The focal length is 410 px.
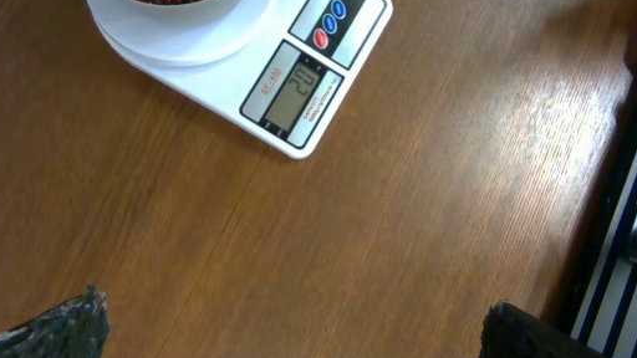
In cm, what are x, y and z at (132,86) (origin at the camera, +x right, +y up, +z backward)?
(-14.7, 7.3, -31.2)

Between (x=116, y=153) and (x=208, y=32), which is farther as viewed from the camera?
(x=116, y=153)

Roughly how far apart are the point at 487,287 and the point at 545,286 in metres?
0.048

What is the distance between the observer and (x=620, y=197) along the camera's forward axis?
1.046 ft

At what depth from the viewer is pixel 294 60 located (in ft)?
1.003

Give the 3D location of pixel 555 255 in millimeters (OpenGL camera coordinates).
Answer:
(187, -61, -325)

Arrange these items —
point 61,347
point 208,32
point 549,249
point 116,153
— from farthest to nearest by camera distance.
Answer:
point 549,249
point 116,153
point 208,32
point 61,347

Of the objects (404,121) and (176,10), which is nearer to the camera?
(176,10)

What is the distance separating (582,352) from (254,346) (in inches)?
10.15

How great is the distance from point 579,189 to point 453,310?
14.5 cm

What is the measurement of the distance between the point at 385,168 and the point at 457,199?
6.2cm

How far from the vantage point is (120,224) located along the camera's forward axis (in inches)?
11.67

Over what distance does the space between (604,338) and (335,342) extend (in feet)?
0.646

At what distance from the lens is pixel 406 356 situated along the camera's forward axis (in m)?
0.303

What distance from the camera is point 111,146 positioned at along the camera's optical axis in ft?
0.997

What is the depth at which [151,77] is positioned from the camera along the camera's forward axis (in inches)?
12.37

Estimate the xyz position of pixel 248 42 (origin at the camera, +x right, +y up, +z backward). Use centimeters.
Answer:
(-5.2, 10.1, -29.7)

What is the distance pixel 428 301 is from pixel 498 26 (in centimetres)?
23.7

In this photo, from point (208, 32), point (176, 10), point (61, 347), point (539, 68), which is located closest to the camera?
point (61, 347)

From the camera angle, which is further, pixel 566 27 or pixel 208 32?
pixel 566 27

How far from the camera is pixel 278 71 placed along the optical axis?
0.993 ft

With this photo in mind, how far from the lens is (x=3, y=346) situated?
0.213 ft

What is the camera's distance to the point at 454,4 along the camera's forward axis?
13.68 inches
